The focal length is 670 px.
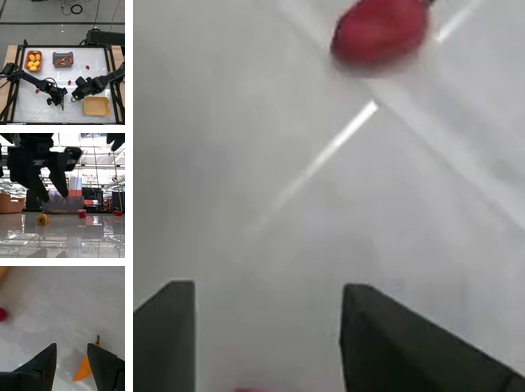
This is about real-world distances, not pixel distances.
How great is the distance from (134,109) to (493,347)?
177 mm

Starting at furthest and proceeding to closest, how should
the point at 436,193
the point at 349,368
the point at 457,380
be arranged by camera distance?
the point at 436,193 > the point at 349,368 > the point at 457,380

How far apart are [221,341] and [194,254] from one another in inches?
1.49

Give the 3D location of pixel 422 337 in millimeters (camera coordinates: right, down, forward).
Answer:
(11, 18, 88)

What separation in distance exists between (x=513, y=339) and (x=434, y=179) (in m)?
0.068

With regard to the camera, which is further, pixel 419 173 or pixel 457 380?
pixel 419 173

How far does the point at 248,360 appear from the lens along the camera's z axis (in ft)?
0.908

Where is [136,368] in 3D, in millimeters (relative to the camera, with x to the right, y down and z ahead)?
(-21, 19, 71)

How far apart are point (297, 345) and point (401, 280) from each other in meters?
0.049

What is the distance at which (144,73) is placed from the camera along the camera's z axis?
0.288m

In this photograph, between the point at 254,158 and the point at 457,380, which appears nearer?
the point at 457,380

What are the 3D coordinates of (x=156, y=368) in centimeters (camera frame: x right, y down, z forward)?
(-1.9, 1.9, 7.2)

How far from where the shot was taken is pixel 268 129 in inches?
11.23

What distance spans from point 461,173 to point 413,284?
4.9 cm

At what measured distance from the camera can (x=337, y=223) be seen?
28.2cm

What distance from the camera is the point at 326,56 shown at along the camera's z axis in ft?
0.944

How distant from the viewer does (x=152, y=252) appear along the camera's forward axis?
28.1 cm

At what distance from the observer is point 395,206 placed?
0.925ft

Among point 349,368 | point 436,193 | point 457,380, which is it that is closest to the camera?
point 457,380

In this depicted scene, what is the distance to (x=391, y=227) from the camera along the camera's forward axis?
281 millimetres

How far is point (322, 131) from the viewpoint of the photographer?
285 mm

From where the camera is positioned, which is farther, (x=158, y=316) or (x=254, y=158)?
(x=254, y=158)

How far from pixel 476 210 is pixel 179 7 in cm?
15.2
